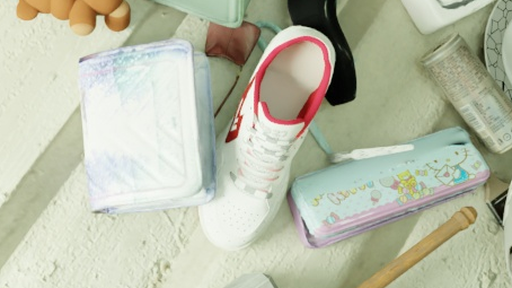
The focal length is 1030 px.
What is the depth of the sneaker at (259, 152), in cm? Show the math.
Edges: (309, 27), (220, 249)
Physical span across the view ≈ 23.3 cm
Span in pixels = sqrt((309 - 220)^2 + (249 - 27)^2) = 239 px
Depth = focal length * physical span / span in pixels = 1030 * 23.3 / 239 = 100.4 cm
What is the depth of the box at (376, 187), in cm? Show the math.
Edges: (293, 219), (478, 150)
Physical span across the view ≈ 20.8 cm
Span in pixels = sqrt((478 - 293)^2 + (219 - 150)^2) = 197 px
Depth = focal length * physical span / span in pixels = 1030 * 20.8 / 197 = 108.8 cm
